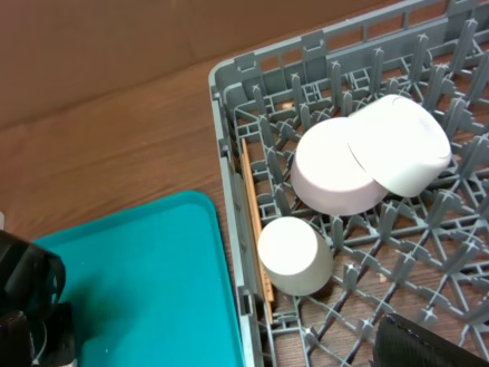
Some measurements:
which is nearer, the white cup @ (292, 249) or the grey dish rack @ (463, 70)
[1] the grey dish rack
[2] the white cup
[2]
